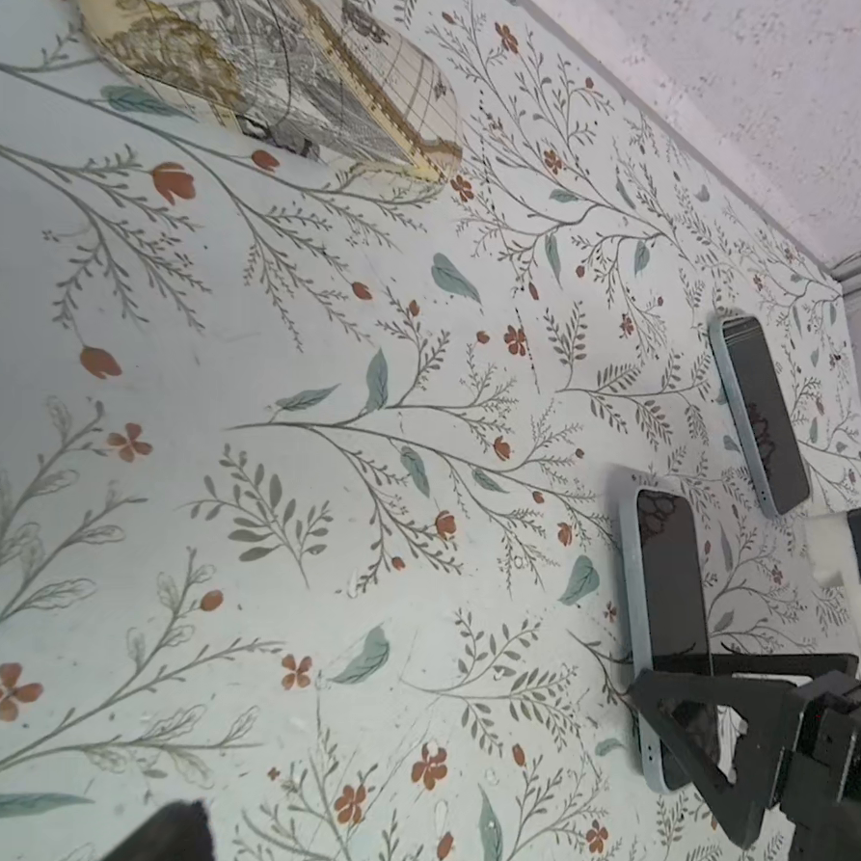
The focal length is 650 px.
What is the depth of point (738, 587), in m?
0.431
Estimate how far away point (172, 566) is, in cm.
21.3
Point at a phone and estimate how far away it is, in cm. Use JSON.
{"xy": [749, 375], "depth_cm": 49.1}
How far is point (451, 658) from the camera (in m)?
0.274
